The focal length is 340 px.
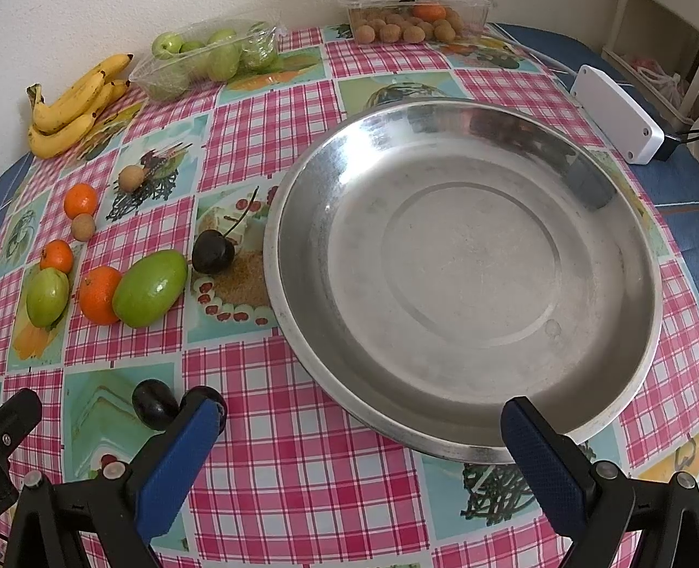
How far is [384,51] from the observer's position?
31.8 cm

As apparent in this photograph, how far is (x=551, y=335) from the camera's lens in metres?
0.162

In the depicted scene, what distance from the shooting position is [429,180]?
21.8cm

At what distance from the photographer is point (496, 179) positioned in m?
0.214

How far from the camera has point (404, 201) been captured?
0.211 metres

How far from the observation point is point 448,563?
0.113 m

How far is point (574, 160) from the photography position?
18.8cm

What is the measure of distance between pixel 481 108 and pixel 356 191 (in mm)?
115

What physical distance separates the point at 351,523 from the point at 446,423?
2.68 inches

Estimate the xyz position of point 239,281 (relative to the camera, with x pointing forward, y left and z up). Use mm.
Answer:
(198, 67, 2)

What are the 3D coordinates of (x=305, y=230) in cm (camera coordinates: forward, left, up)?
(19.0, 2.6, 3.1)

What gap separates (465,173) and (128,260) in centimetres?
26.0

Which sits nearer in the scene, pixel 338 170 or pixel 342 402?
pixel 342 402

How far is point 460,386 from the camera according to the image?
0.511 ft

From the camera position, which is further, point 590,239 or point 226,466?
point 590,239

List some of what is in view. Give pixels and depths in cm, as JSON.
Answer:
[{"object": "empty steel plate", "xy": [278, 233], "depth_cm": 17.0}]

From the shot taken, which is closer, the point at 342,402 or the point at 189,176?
the point at 342,402

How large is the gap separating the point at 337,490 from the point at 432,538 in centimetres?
5.3
